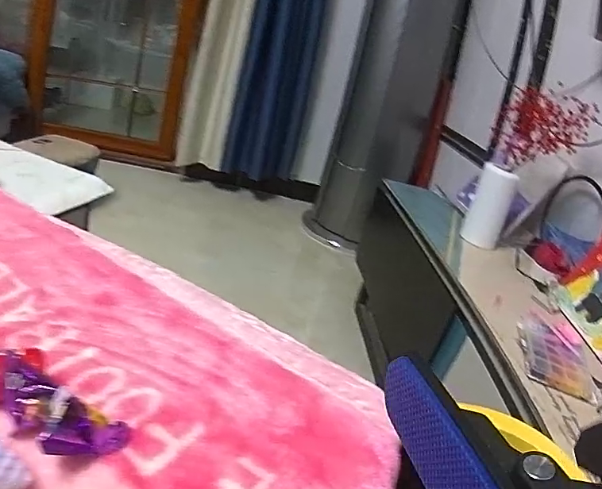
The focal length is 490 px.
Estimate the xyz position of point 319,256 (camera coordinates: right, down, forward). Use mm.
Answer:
(75, 48, 1938)

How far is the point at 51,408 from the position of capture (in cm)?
22.5

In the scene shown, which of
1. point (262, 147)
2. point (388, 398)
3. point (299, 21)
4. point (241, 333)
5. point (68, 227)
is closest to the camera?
point (388, 398)

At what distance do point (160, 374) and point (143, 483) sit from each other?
0.315 feet

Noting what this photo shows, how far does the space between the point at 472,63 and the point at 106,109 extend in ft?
5.988

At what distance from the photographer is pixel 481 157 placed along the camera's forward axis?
1.706 m

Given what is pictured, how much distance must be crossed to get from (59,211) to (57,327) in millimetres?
543

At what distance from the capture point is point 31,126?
2.198 metres

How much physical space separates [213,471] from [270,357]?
12.2cm

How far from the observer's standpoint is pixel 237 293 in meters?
1.529

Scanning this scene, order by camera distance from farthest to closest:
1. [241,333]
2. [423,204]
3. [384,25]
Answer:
[384,25] > [423,204] > [241,333]

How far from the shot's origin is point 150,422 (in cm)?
27.6

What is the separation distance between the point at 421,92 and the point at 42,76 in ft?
6.088

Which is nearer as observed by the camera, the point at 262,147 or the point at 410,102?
the point at 410,102

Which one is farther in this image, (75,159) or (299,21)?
(299,21)

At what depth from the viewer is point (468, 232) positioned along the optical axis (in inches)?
46.91

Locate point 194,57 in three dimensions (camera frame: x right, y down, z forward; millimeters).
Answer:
(-490, -913, 2220)

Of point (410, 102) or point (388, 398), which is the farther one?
point (410, 102)

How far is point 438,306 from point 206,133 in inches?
58.60

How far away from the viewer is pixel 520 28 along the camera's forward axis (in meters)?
1.475

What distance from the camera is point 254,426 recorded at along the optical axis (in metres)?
0.300

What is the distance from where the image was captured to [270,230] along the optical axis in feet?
6.660

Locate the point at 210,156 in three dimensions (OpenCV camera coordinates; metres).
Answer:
(-0.407, -0.400, 2.173)
